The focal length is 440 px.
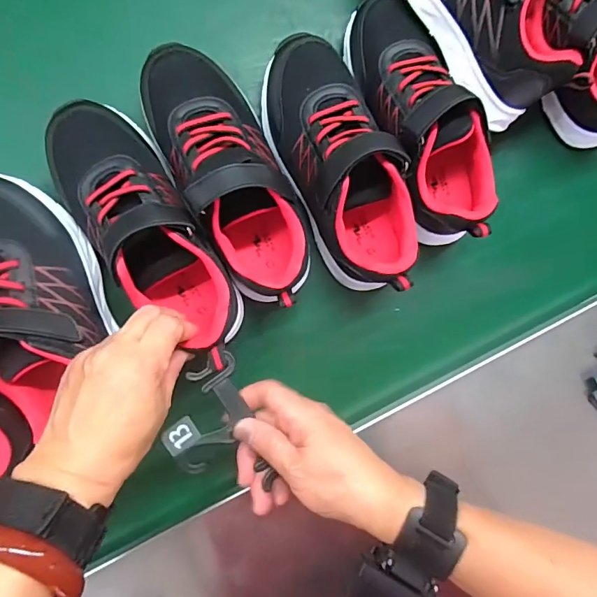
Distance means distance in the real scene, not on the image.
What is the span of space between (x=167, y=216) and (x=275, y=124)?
127 millimetres

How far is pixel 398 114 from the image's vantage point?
1.118 feet

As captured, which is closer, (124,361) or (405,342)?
(124,361)

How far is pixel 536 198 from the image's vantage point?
0.432m

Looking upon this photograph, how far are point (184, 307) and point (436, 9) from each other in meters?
0.309

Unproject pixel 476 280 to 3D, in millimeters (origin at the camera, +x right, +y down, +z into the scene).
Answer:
(175, -18, 429)

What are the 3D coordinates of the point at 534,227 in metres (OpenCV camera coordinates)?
(0.237, -0.071, 0.438)

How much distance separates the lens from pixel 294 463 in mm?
285

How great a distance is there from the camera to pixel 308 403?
307 millimetres

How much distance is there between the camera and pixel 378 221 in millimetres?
379

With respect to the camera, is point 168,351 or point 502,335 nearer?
point 168,351

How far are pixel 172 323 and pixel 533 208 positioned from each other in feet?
1.201

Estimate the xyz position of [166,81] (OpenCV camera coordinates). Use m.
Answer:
(-0.101, -0.165, 0.332)

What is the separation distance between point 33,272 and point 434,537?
319mm

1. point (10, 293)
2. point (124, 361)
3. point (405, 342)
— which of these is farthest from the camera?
point (405, 342)

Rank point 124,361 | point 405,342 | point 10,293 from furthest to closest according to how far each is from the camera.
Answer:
1. point 405,342
2. point 10,293
3. point 124,361

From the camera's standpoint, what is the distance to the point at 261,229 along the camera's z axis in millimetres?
368

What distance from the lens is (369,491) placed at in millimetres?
273

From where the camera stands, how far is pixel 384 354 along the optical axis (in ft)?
1.321

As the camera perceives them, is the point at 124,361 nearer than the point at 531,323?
Yes

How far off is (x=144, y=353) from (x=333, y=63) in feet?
0.865

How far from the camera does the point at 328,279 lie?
396mm

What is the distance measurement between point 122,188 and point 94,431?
169mm
